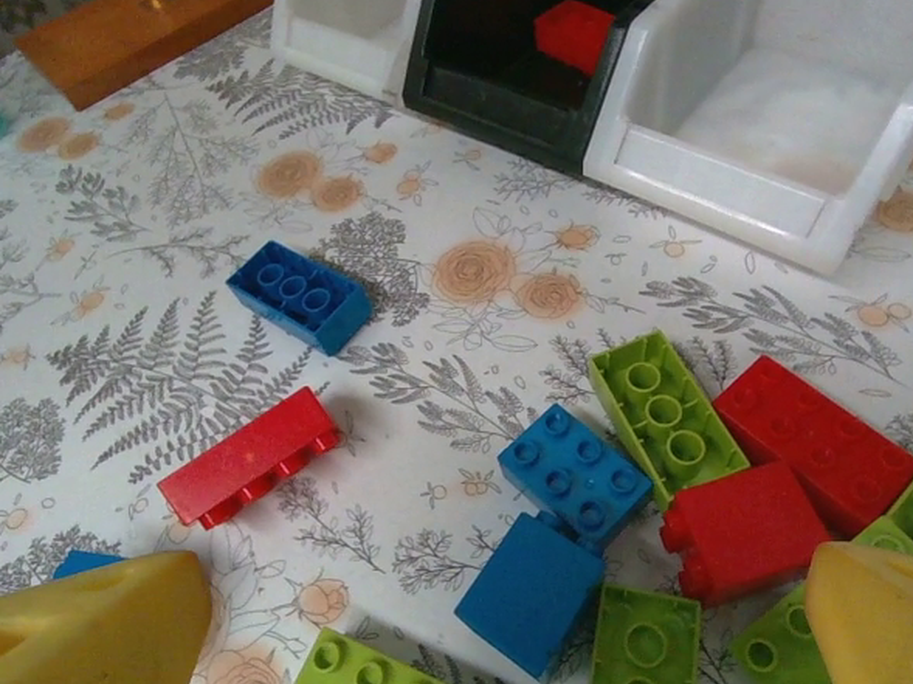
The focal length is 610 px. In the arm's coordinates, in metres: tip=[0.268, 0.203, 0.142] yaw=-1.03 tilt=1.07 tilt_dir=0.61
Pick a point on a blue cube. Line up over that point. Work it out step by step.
Blue cube: pixel (532, 593)
Going straight down, the gripper lands at: (556, 678)
Gap right in the image ≈ -0.005 m
Gap up in the image ≈ 0.021 m
Image right, in the arm's axes = (cos(yaw), sin(yaw)) = (cos(-1.03), sin(-1.03)) = (0.515, -0.857)
Image up, in the arm's axes = (-sin(yaw), cos(yaw)) = (0.857, 0.515)
Move = gap right × image right + gap up × image up = -0.005 × (0.515, -0.857) + 0.021 × (0.857, 0.515) = (0.015, 0.015) m
Goal = tip + move = (0.268, 0.203) + (0.015, 0.015) = (0.283, 0.218) m
Length of the move = √(0.015² + 0.015²) = 0.021 m
Lined up to begin with (within 0.02 m)? 0.021 ≥ 0.02, so no
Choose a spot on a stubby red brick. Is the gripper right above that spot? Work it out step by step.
Stubby red brick: pixel (744, 531)
Going straight down, the gripper lands at: (556, 678)
Gap right in the image ≈ 0.062 m
Gap up in the image ≈ 0.037 m
Image right, in the arm's axes = (cos(yaw), sin(yaw)) = (cos(-1.03), sin(-1.03)) = (0.515, -0.857)
Image up, in the arm's axes = (-sin(yaw), cos(yaw)) = (0.857, 0.515)
Move = gap right × image right + gap up × image up = 0.062 × (0.515, -0.857) + 0.037 × (0.857, 0.515) = (0.064, -0.034) m
Goal = tip + move = (0.268, 0.203) + (0.064, -0.034) = (0.332, 0.169) m
Length of the move = √(0.064² + (-0.034)²) = 0.072 m
Lined up (within 0.02 m)? 0.072 ≥ 0.02, so no
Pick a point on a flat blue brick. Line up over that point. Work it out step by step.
Flat blue brick: pixel (574, 470)
Going straight down, the gripper lands at: (556, 678)
Gap right in the image ≈ 0.011 m
Gap up in the image ≈ 0.066 m
Image right, in the arm's axes = (cos(yaw), sin(yaw)) = (cos(-1.03), sin(-1.03)) = (0.515, -0.857)
Image up, in the arm's axes = (-sin(yaw), cos(yaw)) = (0.857, 0.515)
Move = gap right × image right + gap up × image up = 0.011 × (0.515, -0.857) + 0.066 × (0.857, 0.515) = (0.062, 0.025) m
Goal = tip + move = (0.268, 0.203) + (0.062, 0.025) = (0.330, 0.228) m
Length of the move = √(0.062² + 0.025²) = 0.067 m
Lined up to begin with (within 0.02 m)? 0.067 ≥ 0.02, so no
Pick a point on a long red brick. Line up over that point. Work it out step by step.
Long red brick: pixel (817, 441)
Going straight down, the gripper lands at: (556, 678)
Gap right in the image ≈ 0.096 m
Gap up in the image ≈ 0.069 m
Image right, in the arm's axes = (cos(yaw), sin(yaw)) = (cos(-1.03), sin(-1.03)) = (0.515, -0.857)
Image up, in the arm's axes = (-sin(yaw), cos(yaw)) = (0.857, 0.515)
Move = gap right × image right + gap up × image up = 0.096 × (0.515, -0.857) + 0.069 × (0.857, 0.515) = (0.109, -0.047) m
Goal = tip + move = (0.268, 0.203) + (0.109, -0.047) = (0.377, 0.156) m
Length of the move = √(0.109² + (-0.047)²) = 0.119 m
Lined up to begin with (within 0.02 m)? 0.119 ≥ 0.02, so no
